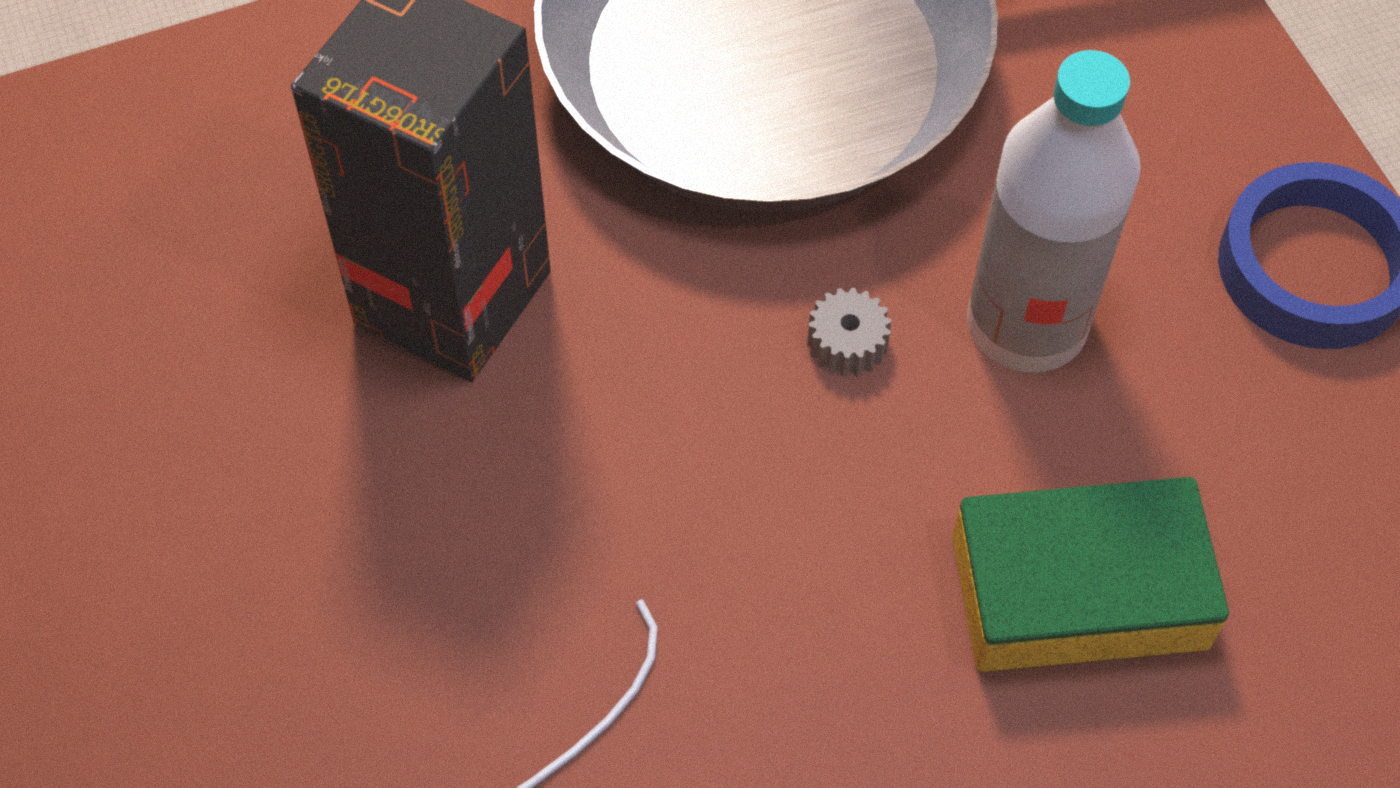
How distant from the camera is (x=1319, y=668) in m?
0.94

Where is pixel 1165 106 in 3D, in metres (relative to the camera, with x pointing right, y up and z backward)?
(0.247, 0.153, -1.101)

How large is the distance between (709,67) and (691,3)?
0.04m

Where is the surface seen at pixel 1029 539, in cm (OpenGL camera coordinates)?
(14.8, -6.5, -93.2)

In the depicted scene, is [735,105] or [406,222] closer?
[406,222]

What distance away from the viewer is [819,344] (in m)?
1.01

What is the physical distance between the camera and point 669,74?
110.5 cm

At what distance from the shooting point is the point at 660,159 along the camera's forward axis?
107.7 centimetres

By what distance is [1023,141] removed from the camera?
0.91m

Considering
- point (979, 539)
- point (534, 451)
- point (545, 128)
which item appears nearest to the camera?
point (979, 539)

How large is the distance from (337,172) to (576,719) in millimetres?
265

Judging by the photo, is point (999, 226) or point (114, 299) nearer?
point (999, 226)

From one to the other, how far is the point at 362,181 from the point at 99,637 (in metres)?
0.24

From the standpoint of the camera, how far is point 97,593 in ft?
3.14

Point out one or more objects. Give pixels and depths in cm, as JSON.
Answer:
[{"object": "sponge", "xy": [1088, 574], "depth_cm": 92.4}, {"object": "box", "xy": [429, 174], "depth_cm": 86.5}]

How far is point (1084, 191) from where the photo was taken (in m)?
0.90

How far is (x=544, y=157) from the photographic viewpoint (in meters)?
1.08

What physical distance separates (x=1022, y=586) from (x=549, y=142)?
353 millimetres
